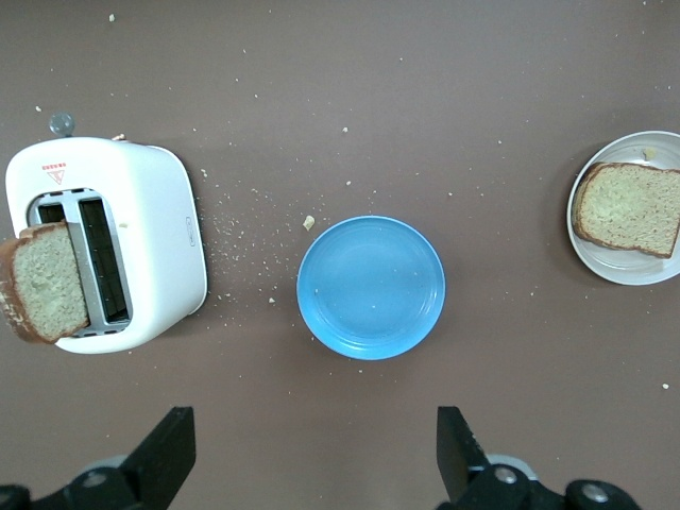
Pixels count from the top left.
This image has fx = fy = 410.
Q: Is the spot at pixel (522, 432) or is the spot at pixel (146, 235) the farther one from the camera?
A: The spot at pixel (522, 432).
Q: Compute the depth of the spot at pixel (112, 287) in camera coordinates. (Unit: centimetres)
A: 42.9 centimeters.
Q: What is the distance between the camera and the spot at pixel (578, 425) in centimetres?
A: 60.0 centimeters.
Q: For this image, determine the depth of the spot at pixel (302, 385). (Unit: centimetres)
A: 59.9 centimeters.
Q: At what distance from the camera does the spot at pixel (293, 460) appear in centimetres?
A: 62.0 centimeters.
